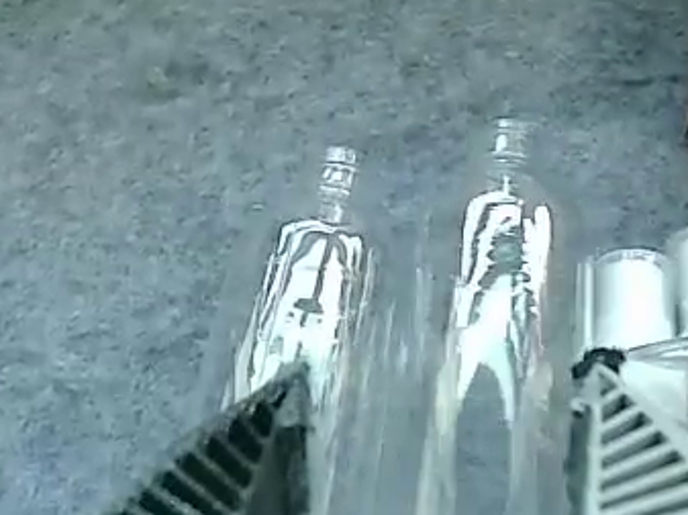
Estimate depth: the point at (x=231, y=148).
roughly 26.9 centimetres
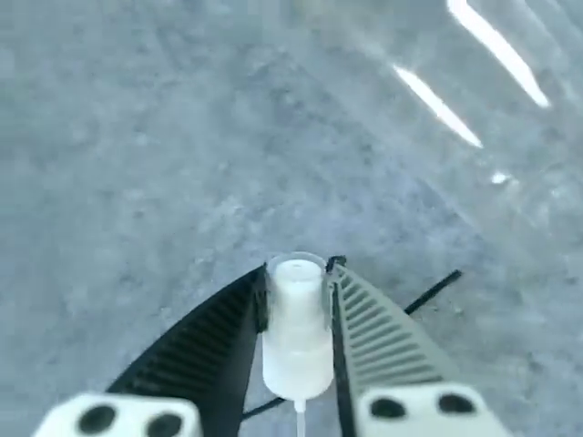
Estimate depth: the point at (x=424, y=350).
roughly 8.9 centimetres
